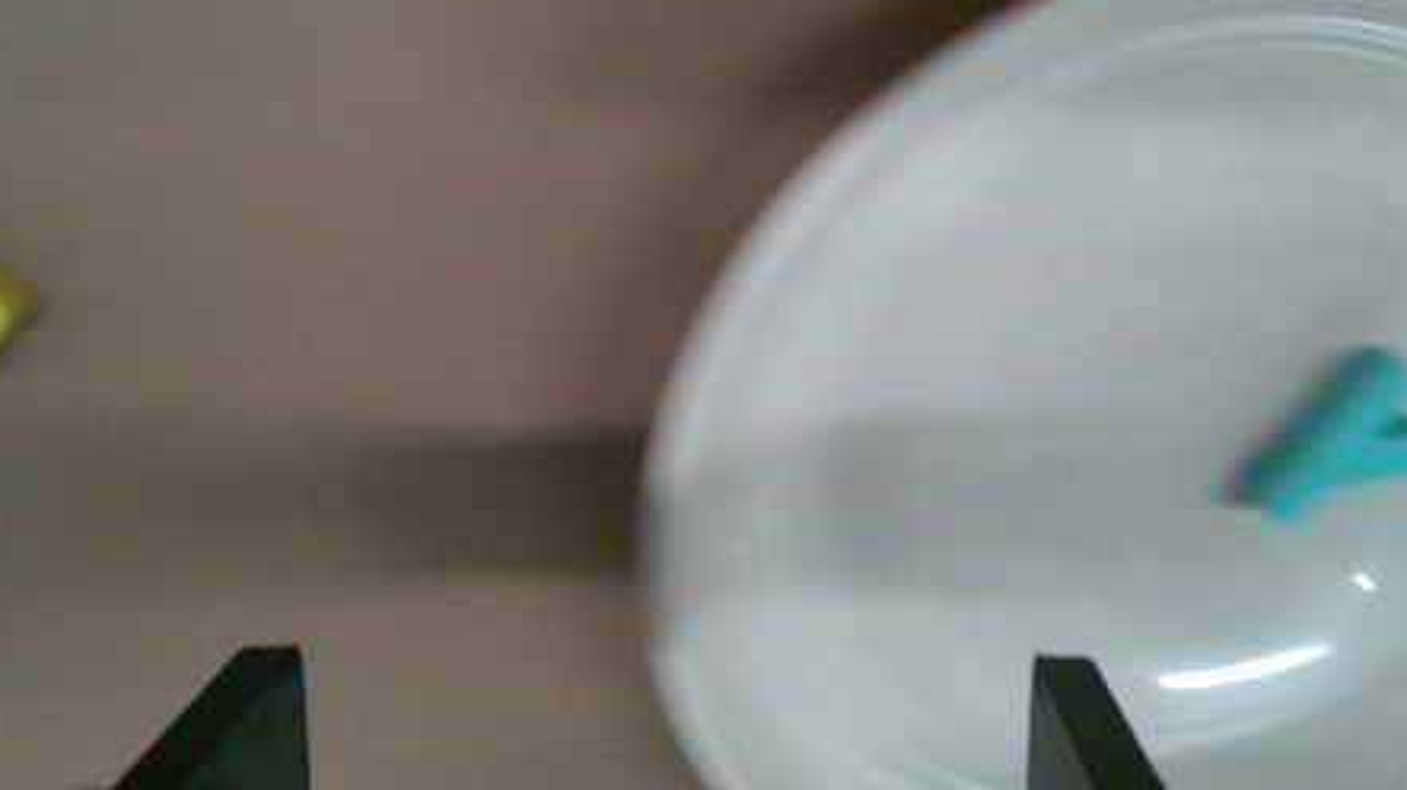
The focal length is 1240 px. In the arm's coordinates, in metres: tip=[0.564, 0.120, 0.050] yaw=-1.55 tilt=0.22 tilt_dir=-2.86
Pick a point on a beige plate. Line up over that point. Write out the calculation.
Beige plate: at (787, 262)
Where the gripper would land: (677, 565)
Offset right in the picture ~ 0.018 m
Offset up in the picture ~ 0.048 m
Picture right, in the arm's axes = (cos(yaw), sin(yaw)) = (cos(-1.55), sin(-1.55)) = (0.021, -1.000)
Picture up, in the arm's axes = (-sin(yaw), cos(yaw)) = (1.000, 0.021)
Move = offset right * picture right + offset up * picture up = 0.018 * (0.021, -1.000) + 0.048 * (1.000, 0.021) = (0.048, -0.017) m
New position = tip + move = (0.564, 0.120) + (0.048, -0.017) = (0.612, 0.103) m
Distance to move = sqrt(0.048**2 + (-0.017)**2) = 0.051 m
Already lined up (within 0.02 m)? 0.051 >= 0.02, so no
